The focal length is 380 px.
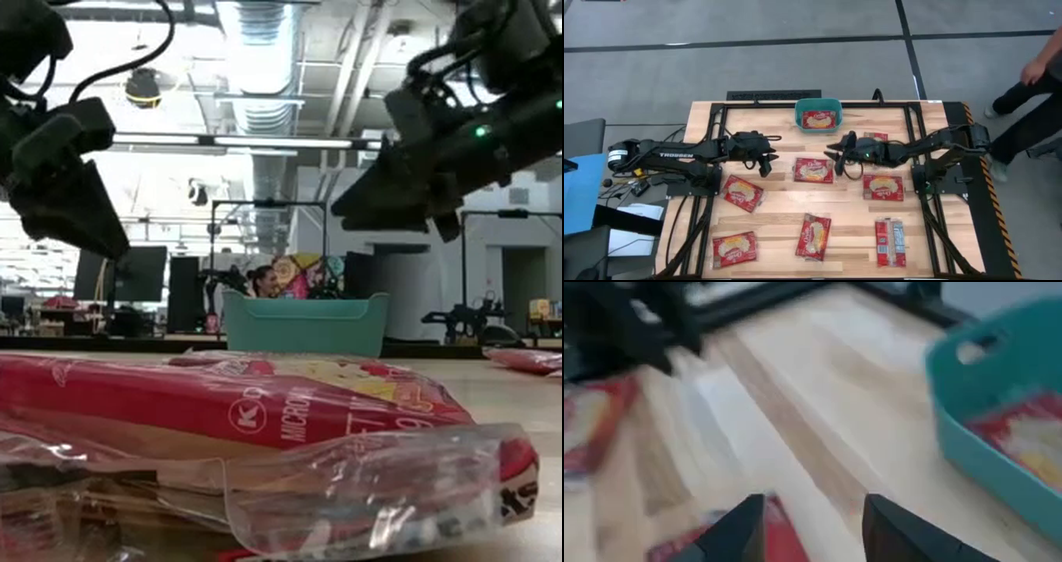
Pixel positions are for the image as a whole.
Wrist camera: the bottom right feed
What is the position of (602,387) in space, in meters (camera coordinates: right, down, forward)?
(-0.252, -0.042, 0.439)

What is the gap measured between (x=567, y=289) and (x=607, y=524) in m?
0.178

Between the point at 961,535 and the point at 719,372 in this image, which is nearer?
the point at 961,535

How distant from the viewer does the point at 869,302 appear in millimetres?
528

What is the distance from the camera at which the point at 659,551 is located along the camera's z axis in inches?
9.87

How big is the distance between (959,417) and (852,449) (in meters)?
0.086

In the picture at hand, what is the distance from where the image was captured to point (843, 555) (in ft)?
0.808

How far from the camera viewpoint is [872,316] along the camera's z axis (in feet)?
1.628

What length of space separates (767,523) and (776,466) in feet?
0.238

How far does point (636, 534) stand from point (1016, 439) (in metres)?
0.287

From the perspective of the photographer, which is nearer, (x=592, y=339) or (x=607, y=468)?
(x=592, y=339)

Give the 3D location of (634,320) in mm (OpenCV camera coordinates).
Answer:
(-124, -71, 260)

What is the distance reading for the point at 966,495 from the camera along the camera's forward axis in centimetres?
27.0

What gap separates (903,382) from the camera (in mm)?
380

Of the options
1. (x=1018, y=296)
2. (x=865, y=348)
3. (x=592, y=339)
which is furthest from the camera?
(x=1018, y=296)

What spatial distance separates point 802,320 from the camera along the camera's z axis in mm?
520

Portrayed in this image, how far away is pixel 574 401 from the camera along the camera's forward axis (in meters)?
0.421
